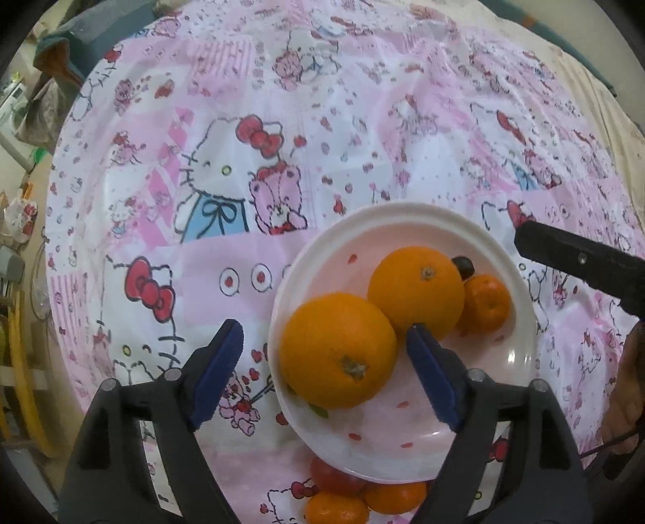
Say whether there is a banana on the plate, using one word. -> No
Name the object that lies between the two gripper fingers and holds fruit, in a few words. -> A round plate
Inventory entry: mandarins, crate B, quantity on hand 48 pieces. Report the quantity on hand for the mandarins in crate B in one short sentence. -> There are 48 pieces on hand.
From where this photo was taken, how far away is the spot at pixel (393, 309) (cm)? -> 13.0 cm.
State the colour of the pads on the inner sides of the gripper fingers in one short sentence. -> The pads are dark blue.
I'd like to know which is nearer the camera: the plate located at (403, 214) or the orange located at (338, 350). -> The orange.
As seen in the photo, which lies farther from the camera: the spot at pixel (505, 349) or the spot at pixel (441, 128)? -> The spot at pixel (441, 128).
